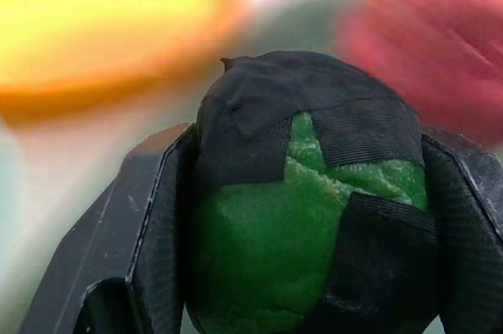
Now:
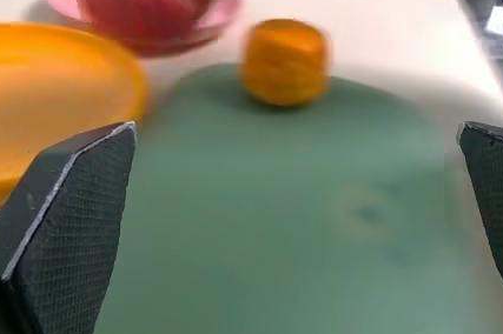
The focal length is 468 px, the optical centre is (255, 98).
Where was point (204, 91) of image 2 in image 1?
[309, 14]
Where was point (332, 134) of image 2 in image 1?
hidden
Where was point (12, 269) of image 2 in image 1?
on the gripper
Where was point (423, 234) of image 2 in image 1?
out of view
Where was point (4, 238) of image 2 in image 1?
on the gripper
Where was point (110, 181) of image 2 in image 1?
on the gripper
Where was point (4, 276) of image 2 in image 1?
on the gripper
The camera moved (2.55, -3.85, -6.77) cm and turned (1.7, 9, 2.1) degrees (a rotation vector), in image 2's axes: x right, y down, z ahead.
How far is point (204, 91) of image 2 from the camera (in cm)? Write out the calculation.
Match in image 1: (309, 14)
Lens distortion: small
Corrected for the turn = (309, 14) rotated by (-1.7, -9, -2.1) degrees = (232, 28)
Disparity in y = 28 − 91 = -63 px
Pixels from centre = 28 − 98 = -70 px
Depth = (focal length × move down − pixels from centre × move ahead) ÷ disparity = (468 × (-3.85) − (-70) × (-6.77)) ÷ (-63) = (-1801.8 − 473.9) ÷ (-63) = -2275.7 ÷ (-63) = 36.1 cm
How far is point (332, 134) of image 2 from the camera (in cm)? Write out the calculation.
Match in image 1: hidden, so can't triangulate
Depth ≈ 33.1 cm
